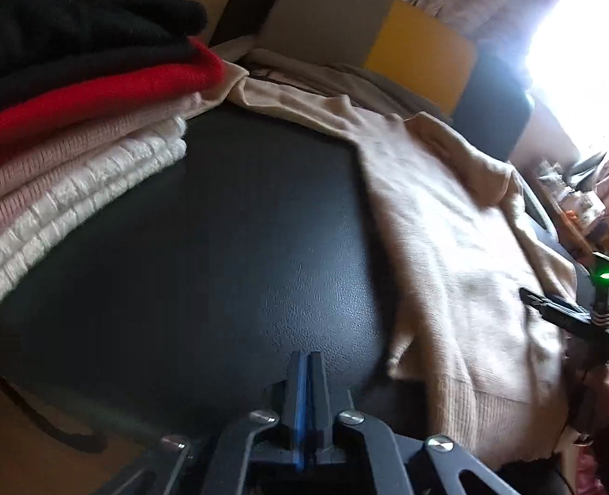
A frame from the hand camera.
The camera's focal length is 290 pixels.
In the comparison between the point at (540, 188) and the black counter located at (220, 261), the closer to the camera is the black counter located at (220, 261).
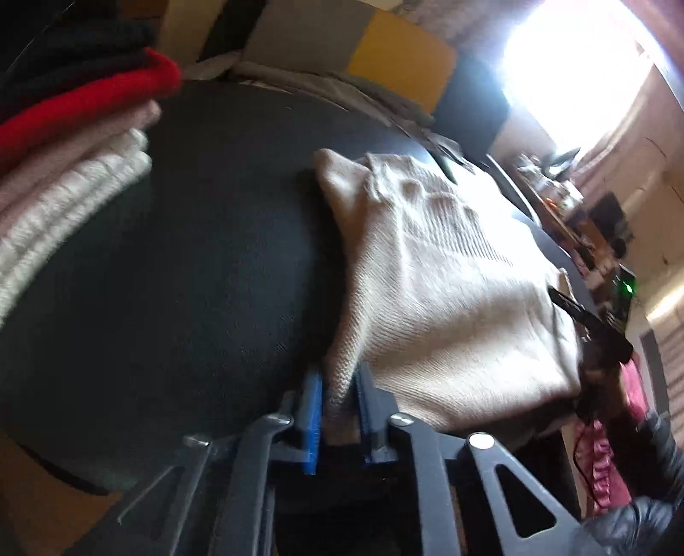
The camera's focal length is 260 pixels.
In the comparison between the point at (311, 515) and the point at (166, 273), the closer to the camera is the point at (311, 515).
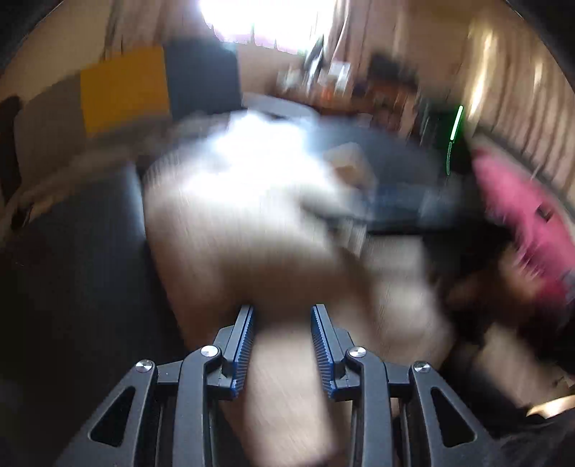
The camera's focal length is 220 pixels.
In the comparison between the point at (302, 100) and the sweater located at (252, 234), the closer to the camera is the sweater located at (252, 234).
